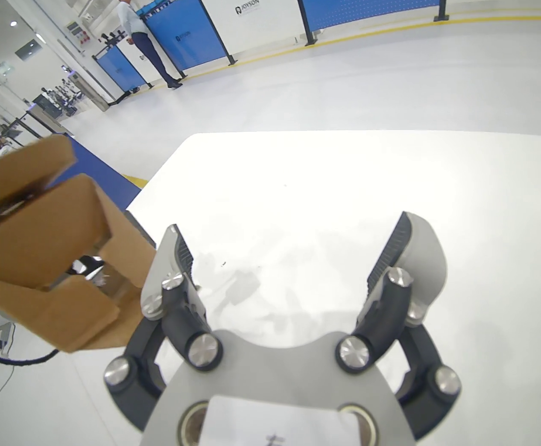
In terms of distance to the camera, which is greater: the blue panel seen at 190,36 or the surface at 331,102?
(A) the blue panel seen at 190,36
(B) the surface at 331,102
A
depth of the surface at 152,40
(A) 3.35 m
(B) 6.58 m
A
The blue panel seen at 190,36 from the surface at 415,228, distance?
(A) 4.54 m
(B) 2.67 m
A
Quick one: the surface at 489,303 nearer the lens than the surface at 205,39?
(A) No
(B) Yes
B
Is the surface at 339,112 further away from the camera than the surface at 460,362?
(A) No
(B) Yes
B
From the camera, how far is the surface at 415,228?
(A) 0.08 m
(B) 0.16 m
A
